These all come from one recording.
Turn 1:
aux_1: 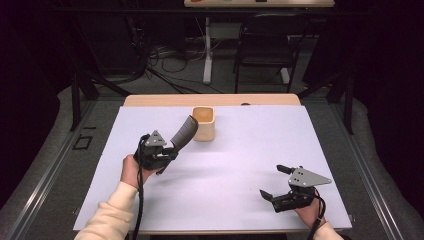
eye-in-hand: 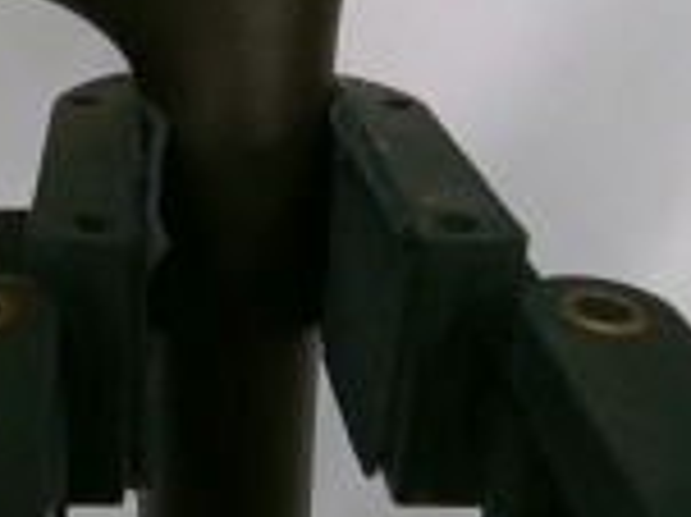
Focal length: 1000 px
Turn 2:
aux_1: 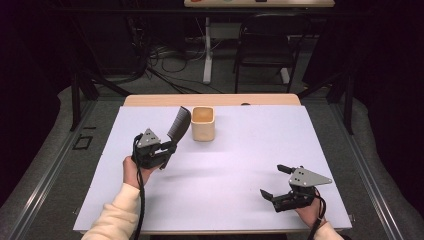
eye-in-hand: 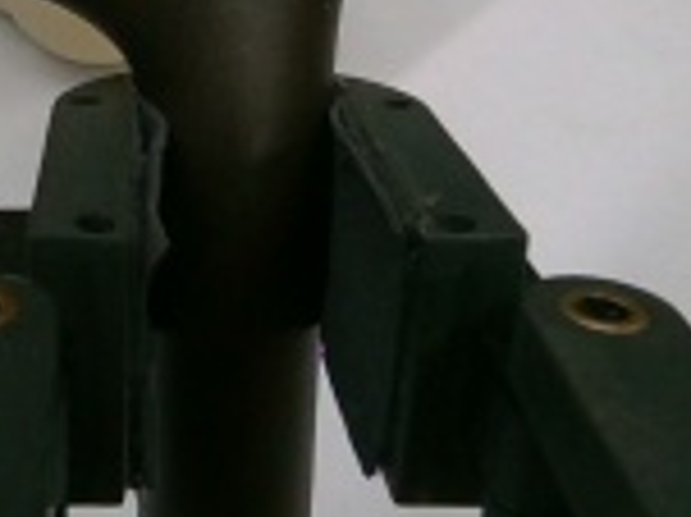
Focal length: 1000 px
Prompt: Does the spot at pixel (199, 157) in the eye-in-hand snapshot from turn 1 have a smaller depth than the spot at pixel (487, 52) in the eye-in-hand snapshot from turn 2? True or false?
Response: True.

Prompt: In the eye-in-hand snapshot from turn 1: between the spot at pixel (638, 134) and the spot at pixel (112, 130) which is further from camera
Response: The spot at pixel (638, 134).

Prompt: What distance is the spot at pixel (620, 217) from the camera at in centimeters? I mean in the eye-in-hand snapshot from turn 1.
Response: 21.0 centimeters.

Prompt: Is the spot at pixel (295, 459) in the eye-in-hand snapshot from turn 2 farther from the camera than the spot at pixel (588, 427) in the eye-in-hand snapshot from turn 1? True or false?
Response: True.

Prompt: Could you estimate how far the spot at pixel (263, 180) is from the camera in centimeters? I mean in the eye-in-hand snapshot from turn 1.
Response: 9.5 centimeters.

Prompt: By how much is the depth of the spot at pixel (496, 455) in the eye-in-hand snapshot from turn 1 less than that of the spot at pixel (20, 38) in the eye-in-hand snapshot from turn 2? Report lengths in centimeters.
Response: 16.6 centimeters.

